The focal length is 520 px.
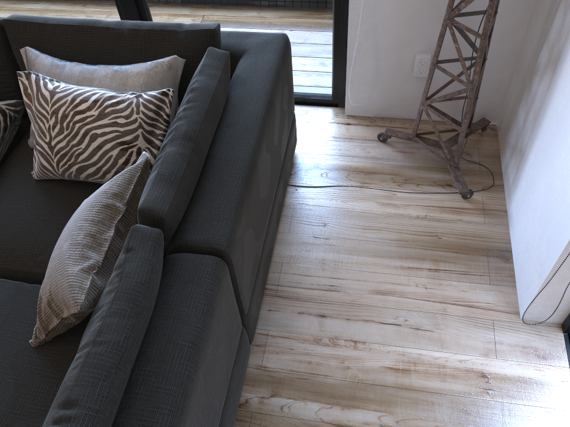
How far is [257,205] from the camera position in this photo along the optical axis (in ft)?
5.20

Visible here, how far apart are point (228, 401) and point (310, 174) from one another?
1.09m

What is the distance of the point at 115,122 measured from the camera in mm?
1597

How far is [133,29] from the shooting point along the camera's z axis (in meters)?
1.78

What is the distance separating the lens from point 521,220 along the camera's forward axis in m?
1.86

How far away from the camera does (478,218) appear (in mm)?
2045

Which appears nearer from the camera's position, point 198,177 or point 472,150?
point 198,177

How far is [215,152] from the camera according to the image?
1527 millimetres

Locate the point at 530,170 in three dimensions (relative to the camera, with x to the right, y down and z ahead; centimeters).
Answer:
(85, -15, 181)

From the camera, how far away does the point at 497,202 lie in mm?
2087

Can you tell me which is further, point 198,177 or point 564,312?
point 564,312

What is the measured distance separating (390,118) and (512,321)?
3.58ft

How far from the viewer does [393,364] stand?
66.6 inches

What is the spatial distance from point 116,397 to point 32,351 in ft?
1.63

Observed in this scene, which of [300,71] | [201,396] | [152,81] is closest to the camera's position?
[201,396]

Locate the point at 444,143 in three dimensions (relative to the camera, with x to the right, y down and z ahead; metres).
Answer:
(0.67, -0.30, 2.21)

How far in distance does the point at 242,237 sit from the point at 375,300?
0.65 meters

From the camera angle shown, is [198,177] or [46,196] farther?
[46,196]

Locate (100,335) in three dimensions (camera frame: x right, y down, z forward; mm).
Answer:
(-377, 250, 1068)

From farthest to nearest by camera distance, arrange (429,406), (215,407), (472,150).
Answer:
1. (472,150)
2. (429,406)
3. (215,407)

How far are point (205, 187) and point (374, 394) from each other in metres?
0.83

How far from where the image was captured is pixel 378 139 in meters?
2.34

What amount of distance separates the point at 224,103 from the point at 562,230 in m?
1.06
